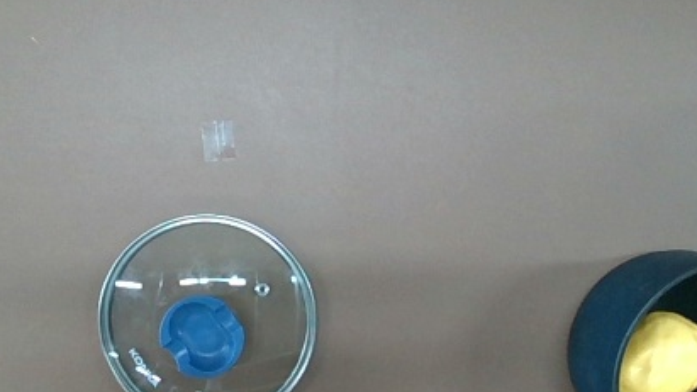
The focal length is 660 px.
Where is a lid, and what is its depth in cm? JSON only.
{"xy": [209, 343], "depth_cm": 47.1}
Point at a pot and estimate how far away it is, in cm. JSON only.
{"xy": [602, 340], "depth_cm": 46.8}
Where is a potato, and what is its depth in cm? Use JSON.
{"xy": [667, 365], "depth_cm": 47.2}
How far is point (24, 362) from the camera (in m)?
0.531
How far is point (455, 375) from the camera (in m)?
0.527
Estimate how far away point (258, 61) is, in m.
0.501
